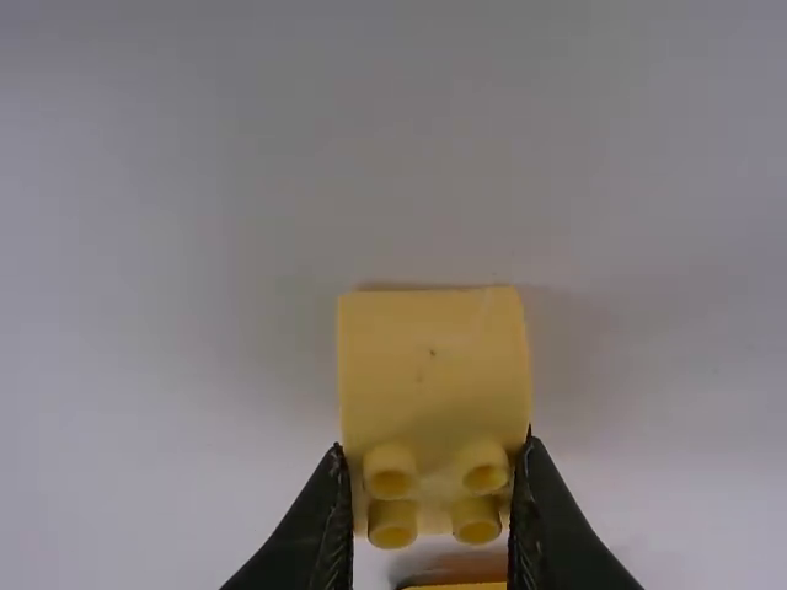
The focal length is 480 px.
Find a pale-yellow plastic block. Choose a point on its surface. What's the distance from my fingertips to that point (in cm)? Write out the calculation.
Where the fingertips would meet: pixel (406, 473), depth ≈ 9.5 cm
Pale-yellow plastic block: pixel (435, 359), depth ≈ 8.0 cm
Forward = object depth - fingertip depth = 8.0 - 9.5 = -1.5 cm
Right of the fingertips ≈ 0.5 cm
Down from the fingertips ≈ -2.4 cm
Total distance = √(forward² + right² + down²) = √((-1.5)² + 0.5² + (-2.4)²) = 2.9 cm
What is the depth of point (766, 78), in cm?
6.7
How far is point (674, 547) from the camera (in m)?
0.132
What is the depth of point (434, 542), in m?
0.132
